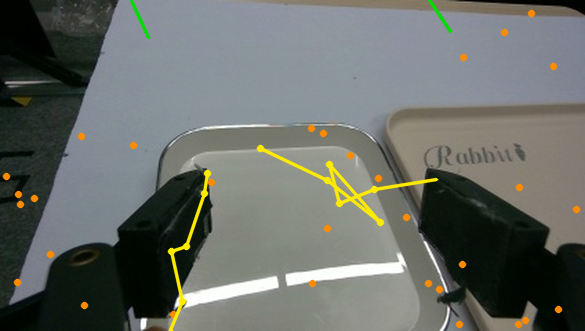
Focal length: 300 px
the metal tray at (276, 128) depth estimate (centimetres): 22
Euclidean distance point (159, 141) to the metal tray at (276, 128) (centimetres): 8
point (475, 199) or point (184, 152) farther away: point (184, 152)
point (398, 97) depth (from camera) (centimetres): 28
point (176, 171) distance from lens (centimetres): 20
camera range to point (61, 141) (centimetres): 94
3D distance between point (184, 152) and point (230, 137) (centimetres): 3
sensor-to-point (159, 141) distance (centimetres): 21
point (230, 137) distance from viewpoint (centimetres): 21
